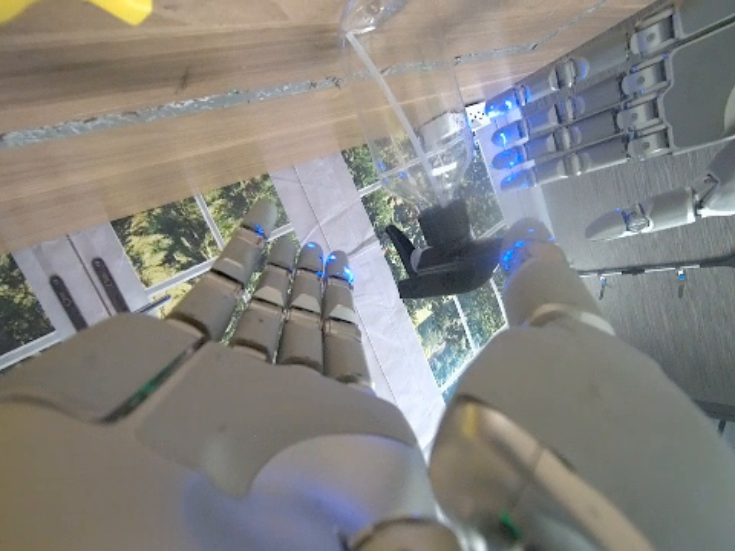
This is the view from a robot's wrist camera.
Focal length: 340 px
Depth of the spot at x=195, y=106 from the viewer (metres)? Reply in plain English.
From where the picture was taken, the spot at x=195, y=106 is about 0.231 metres away.
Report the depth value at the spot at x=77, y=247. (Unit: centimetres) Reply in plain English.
Relative to the camera, the spot at x=77, y=247 sits at a depth of 38.4 centimetres.
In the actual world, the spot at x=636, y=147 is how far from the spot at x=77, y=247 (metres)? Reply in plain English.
The spot at x=636, y=147 and the spot at x=77, y=247 sit about 0.567 metres from each other.
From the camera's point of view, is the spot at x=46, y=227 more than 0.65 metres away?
no
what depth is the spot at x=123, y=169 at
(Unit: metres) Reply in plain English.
In this image, the depth of the spot at x=123, y=169 is roughly 0.275 metres.
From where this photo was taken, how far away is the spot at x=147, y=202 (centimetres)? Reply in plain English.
The spot at x=147, y=202 appears at a camera distance of 39.6 centimetres.
